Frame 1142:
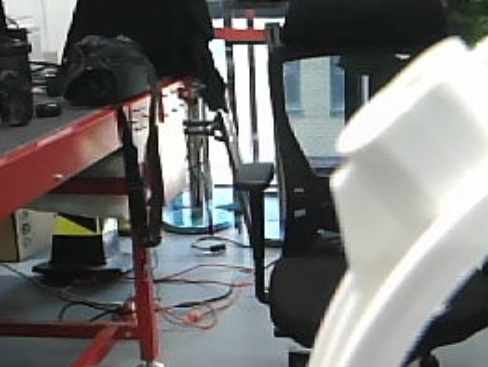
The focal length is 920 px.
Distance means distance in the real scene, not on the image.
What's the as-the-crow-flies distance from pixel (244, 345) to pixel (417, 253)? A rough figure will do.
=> Around 261 centimeters.
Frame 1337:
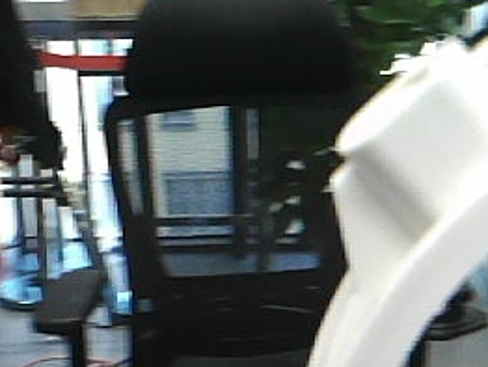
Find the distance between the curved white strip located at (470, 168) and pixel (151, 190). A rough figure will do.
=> Around 154 centimeters.
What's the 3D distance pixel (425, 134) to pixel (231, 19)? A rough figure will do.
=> Around 151 centimeters.
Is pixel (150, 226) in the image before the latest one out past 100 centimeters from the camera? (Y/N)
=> Y.
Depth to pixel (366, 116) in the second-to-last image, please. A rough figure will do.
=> Around 9 centimeters.
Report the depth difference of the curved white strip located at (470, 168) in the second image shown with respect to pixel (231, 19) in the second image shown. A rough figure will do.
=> Around -149 centimeters.
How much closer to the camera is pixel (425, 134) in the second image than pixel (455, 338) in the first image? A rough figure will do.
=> 176 centimeters.
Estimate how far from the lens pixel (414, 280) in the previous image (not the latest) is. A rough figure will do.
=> Around 8 centimeters.
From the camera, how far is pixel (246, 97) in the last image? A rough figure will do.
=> Around 161 centimeters.
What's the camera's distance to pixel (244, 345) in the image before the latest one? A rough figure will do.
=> Around 265 centimeters.
